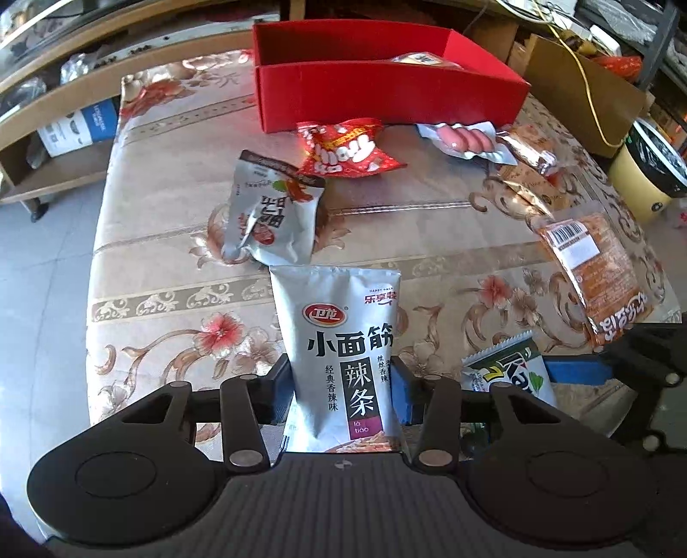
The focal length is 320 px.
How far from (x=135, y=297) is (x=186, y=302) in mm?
39

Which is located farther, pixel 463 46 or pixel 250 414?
pixel 463 46

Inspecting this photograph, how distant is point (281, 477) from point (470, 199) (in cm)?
25.0

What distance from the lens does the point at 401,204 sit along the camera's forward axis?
9.20 inches

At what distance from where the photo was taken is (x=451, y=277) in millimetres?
207

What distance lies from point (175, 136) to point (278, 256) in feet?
0.632

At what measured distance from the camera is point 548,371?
0.164 m

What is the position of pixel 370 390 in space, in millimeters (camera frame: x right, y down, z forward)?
(12, 45, 137)

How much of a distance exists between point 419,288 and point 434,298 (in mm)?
12

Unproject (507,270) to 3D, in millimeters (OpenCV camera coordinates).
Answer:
(122, -14, 216)

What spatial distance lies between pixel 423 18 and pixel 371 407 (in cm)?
64.5

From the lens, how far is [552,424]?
6.2 cm

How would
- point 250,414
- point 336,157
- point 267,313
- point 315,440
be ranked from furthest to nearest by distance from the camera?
point 336,157, point 267,313, point 315,440, point 250,414

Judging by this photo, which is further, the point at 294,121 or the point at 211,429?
the point at 294,121

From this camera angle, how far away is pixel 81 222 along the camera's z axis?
52.7 cm

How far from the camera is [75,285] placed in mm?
465

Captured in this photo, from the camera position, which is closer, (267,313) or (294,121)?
(267,313)

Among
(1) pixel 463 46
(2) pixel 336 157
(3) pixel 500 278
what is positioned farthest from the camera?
(1) pixel 463 46

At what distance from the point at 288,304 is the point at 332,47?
379 millimetres

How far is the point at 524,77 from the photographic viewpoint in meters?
0.427

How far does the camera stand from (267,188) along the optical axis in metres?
0.210

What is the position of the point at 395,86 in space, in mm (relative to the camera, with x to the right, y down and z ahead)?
(47, -182, 245)

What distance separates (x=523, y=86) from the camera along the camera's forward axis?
0.253 metres
